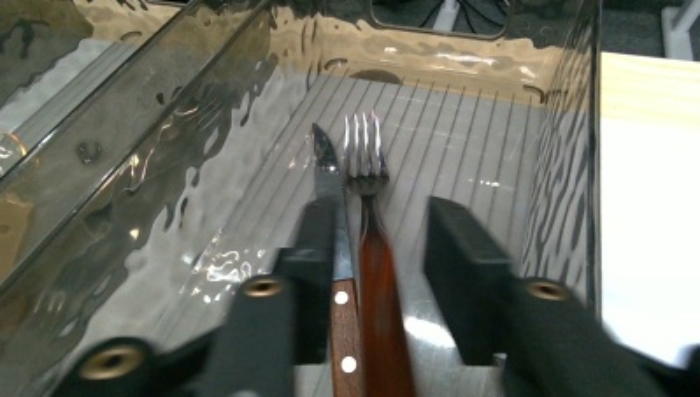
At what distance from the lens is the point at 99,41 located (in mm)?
311

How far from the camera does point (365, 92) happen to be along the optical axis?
0.845 feet

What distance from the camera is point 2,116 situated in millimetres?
256

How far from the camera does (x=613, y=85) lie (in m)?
0.235

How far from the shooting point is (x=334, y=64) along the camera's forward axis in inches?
10.75

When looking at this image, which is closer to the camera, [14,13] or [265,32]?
[265,32]

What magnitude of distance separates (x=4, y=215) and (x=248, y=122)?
0.113 meters

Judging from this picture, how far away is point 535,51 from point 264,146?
17.4 centimetres

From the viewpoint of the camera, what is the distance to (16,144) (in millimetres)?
255

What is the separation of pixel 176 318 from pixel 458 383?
12.9cm

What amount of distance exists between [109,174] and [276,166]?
3.37 inches

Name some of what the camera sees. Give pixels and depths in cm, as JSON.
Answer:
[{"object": "fork", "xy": [371, 208], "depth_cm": 20.2}]

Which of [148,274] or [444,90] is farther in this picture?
[444,90]

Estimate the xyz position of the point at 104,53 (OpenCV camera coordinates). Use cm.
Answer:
(-20.3, -12.0, 31.0)

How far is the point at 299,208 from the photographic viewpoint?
0.677ft

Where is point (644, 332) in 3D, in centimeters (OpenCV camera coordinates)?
(12.0, 5.5, 15.6)

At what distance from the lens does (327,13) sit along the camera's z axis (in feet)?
0.823
